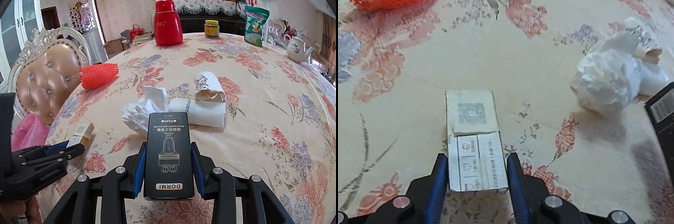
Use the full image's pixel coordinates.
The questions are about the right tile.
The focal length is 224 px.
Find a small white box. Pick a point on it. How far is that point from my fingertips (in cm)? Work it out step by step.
Where the fingertips would meet: at (477, 163), depth ≈ 13.1 cm
Small white box: at (475, 143), depth ≈ 12.2 cm
Ahead = object depth - fingertip depth = 12.2 - 13.1 = -0.9 cm
Right of the fingertips ≈ -0.1 cm
Down from the fingertips ≈ -1.4 cm
Distance = √(ahead² + right² + down²) = √((-0.9)² + (-0.1)² + (-1.4)²) = 1.7 cm
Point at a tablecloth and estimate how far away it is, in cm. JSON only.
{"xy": [515, 20], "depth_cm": 25.9}
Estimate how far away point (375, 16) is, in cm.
23.9
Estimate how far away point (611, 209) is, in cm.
13.2
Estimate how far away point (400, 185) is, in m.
0.131
